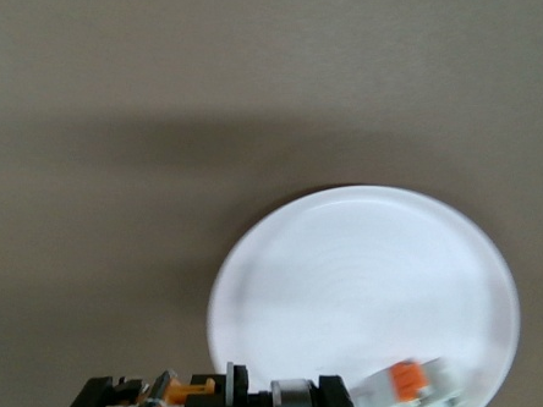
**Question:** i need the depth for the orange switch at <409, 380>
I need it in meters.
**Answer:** 0.292 m

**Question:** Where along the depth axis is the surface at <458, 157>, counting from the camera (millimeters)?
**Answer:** 281 mm

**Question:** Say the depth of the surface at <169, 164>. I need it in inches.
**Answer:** 11.4 in

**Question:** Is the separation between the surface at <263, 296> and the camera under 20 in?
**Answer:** yep

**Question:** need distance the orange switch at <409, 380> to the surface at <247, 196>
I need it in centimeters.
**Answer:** 15.2 cm

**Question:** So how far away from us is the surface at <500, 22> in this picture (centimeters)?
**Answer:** 26.4 cm

